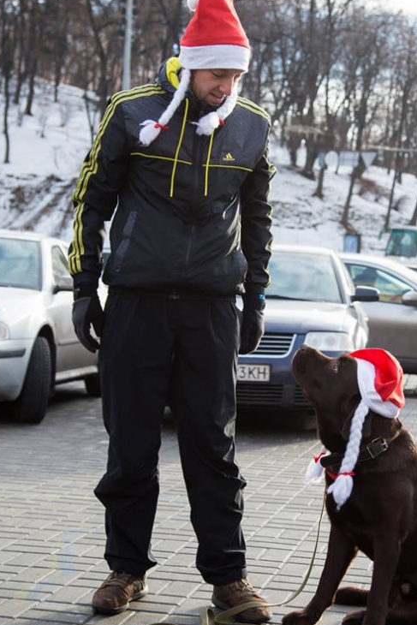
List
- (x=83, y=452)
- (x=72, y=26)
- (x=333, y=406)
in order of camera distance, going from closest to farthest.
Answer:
(x=333, y=406) → (x=83, y=452) → (x=72, y=26)

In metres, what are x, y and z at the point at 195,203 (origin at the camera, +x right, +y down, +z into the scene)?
(-0.05, -0.40, 4.16)

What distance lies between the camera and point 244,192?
4484 millimetres

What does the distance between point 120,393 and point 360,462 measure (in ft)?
3.17

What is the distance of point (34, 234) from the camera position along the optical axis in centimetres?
1162

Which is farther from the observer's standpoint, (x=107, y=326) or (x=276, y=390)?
(x=276, y=390)

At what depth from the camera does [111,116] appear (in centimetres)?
420

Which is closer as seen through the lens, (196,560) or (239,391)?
(196,560)

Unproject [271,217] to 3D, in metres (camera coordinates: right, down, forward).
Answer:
(0.25, -0.38, 4.60)

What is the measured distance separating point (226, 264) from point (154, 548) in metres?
1.76

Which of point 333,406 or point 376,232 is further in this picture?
point 376,232

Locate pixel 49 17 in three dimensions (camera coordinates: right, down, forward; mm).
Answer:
(-7587, -14054, 54528)

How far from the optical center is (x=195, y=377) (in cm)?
426

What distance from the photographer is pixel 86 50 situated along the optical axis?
2280 inches

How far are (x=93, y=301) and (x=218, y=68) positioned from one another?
99 cm

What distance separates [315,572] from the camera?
4998 mm

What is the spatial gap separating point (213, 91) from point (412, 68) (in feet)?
189

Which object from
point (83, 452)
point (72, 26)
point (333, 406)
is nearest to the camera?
point (333, 406)

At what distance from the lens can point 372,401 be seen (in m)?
3.82

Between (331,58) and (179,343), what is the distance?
55.6 meters

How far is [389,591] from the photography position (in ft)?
12.7

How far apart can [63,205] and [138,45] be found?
32.7ft

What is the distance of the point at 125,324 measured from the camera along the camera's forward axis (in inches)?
166
